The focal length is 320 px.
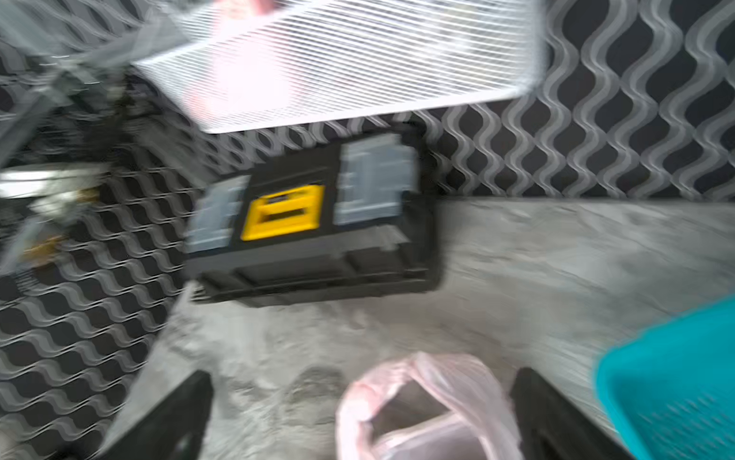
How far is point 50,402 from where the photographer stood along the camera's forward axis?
0.605 m

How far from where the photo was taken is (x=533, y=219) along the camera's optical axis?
0.503 m

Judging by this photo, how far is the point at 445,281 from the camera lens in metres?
0.514

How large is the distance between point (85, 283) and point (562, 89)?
890 millimetres

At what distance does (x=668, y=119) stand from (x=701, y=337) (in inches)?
10.04

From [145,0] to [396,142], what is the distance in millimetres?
403

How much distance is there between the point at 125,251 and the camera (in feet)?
2.284

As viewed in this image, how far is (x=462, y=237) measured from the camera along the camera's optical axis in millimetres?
536

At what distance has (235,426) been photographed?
1.782 feet

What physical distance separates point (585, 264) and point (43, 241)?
30.88 inches

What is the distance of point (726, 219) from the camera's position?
41.3cm

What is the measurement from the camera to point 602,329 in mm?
406

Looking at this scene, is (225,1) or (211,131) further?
(211,131)

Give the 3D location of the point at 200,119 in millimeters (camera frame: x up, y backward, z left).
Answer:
(129, -387, 207)

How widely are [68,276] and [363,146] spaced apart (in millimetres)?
619

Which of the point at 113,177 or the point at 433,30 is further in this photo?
the point at 113,177

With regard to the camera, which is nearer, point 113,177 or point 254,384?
point 254,384

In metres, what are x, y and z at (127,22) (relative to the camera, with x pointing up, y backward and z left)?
(0.297, -0.466, 0.370)

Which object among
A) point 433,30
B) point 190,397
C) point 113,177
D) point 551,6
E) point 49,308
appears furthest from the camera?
point 113,177

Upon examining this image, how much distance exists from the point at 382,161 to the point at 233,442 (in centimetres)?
47.9

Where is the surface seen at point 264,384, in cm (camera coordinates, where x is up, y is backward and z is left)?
(-24.2, -55.5, 17.4)

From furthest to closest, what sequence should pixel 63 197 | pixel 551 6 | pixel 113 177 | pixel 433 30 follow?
pixel 113 177, pixel 63 197, pixel 551 6, pixel 433 30

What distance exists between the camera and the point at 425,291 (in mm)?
506
